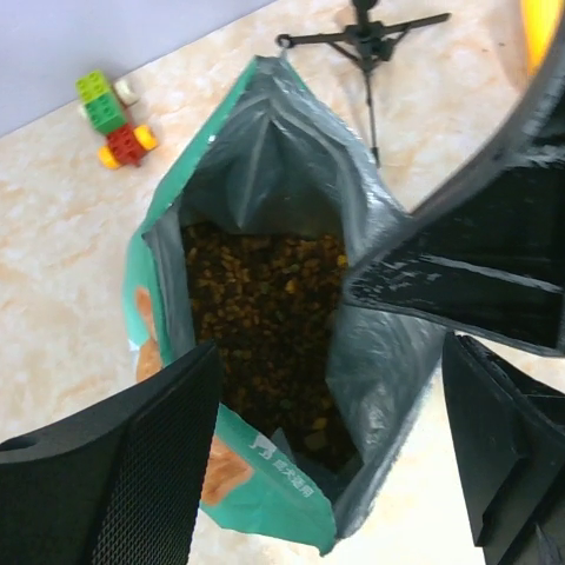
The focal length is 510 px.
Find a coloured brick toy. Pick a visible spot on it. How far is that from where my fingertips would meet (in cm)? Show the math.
Where the fingertips would meet: at (337, 348), depth: about 14.9 cm
Coloured brick toy: at (106, 100), depth: about 54.5 cm
Ahead = object depth - fingertip depth = 54.5 - 14.9 = 39.6 cm
Right of the fingertips: about -25.0 cm
Down from the fingertips: about -21.6 cm
Straight-line distance = sqrt(ahead^2 + right^2 + down^2) = sqrt(39.6^2 + (-25.0)^2 + (-21.6)^2) = 51.6 cm
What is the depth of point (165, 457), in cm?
9.5
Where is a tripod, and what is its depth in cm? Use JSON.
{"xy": [365, 34], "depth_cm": 48.6}
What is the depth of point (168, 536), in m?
0.10
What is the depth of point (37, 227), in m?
0.58
